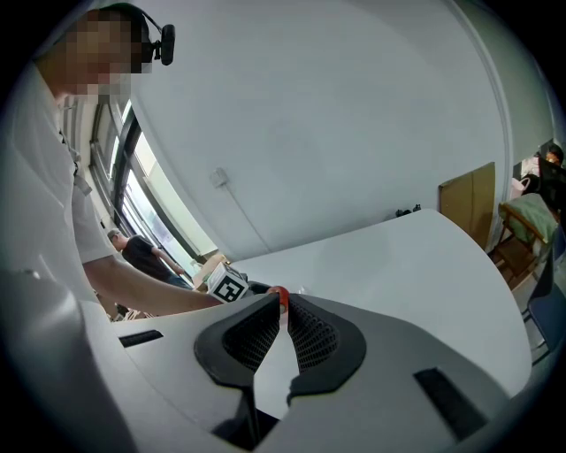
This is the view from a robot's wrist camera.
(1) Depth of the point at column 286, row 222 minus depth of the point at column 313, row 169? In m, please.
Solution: It's 0.162 metres deeper.
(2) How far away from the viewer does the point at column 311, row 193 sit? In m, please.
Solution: Roughly 0.603 metres from the viewpoint.
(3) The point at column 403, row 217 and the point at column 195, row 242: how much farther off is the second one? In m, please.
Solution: Close to 1.073 metres.
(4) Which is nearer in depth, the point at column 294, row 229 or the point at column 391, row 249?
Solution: Pretty sure it's the point at column 391, row 249.
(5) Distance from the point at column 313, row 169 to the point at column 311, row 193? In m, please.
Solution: roughly 0.109 metres
